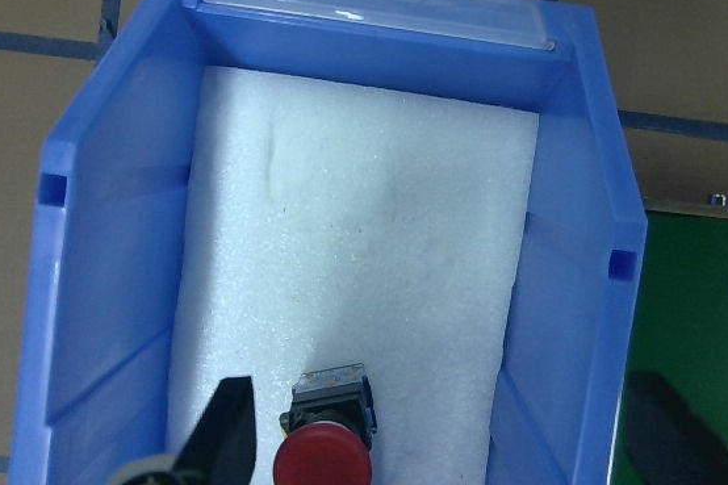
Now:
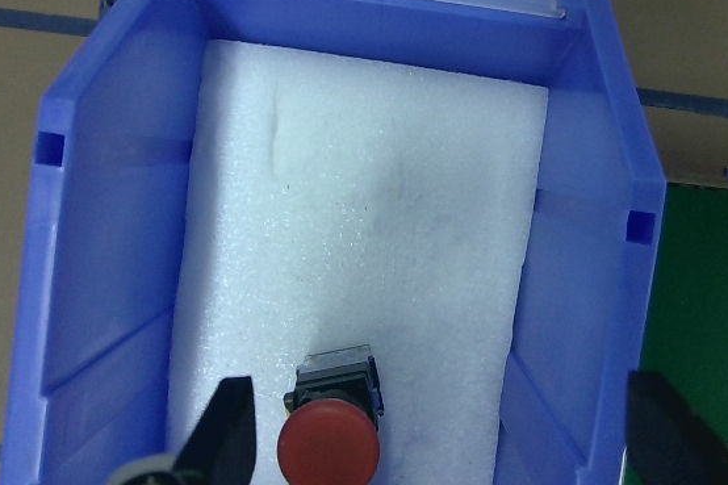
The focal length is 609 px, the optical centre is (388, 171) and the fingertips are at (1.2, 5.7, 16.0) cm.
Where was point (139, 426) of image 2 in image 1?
[140, 443]
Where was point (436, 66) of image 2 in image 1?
[429, 92]
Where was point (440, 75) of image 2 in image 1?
[433, 101]
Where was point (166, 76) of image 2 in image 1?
[164, 108]
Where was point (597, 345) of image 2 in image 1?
[580, 374]
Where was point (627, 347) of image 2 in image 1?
[609, 378]
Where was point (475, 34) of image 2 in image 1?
[466, 64]
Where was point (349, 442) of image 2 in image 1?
[342, 464]
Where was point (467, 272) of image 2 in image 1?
[459, 293]
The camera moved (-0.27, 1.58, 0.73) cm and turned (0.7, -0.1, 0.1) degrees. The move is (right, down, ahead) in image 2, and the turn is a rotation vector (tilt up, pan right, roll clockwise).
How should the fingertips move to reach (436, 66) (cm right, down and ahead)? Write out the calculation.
In image 1: (429, 92)
Lens distortion: small
Without the rotation = (429, 92) rotated by (-0.7, 0.1, -0.1) degrees = (430, 99)
Shift in y = 99 − 66 = 33 px
Pixels from centre = 99 − 171 = -72 px
Depth = (focal length × move down − pixels from centre × move ahead) ÷ shift = (609 × 1.58 − (-72) × 0.73) ÷ 33 = (962.22 − (-52.56)) ÷ 33 = 1014.78 ÷ 33 = 30.8 cm
Right of the camera = (x − centre x) × depth ÷ focal length = (436 − 388) × 30.8 ÷ 609 = 2.4 cm
Down from the camera = (y − centre y) × depth ÷ focal length = (66 − 171) × 30.8 ÷ 609 = -5.3 cm
From the fingertips = (right, down, depth) − fingertips = (2.4, -5.3, 30.8) − (1.2, 5.7, 16.0) = (1.2, -11.0, 14.8) cm
Is that point where the fingertips would close? no
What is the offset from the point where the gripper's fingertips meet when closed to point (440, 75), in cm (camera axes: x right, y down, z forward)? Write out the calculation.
In image 1: (433, 101)
Lens distortion: small
Without the rotation = (433, 101) rotated by (-0.7, 0.1, -0.1) degrees = (434, 108)
Shift in y = 108 − 75 = 33 px
Pixels from centre = 108 − 171 = -63 px
Depth = (focal length × move down − pixels from centre × move ahead) ÷ shift = (609 × 1.58 − (-63) × 0.73) ÷ 33 = (962.22 − (-45.99)) ÷ 33 = 1008.21 ÷ 33 = 30.6 cm
Right of the camera = (x − centre x) × depth ÷ focal length = (440 − 388) × 30.6 ÷ 609 = 2.6 cm
Down from the camera = (y − centre y) × depth ÷ focal length = (75 − 171) × 30.6 ÷ 609 = -4.8 cm
From the fingertips = (right, down, depth) − fingertips = (2.6, -4.8, 30.6) − (1.2, 5.7, 16.0) = (1.4, -10.5, 14.6) cm
Is that point where the fingertips would close? no
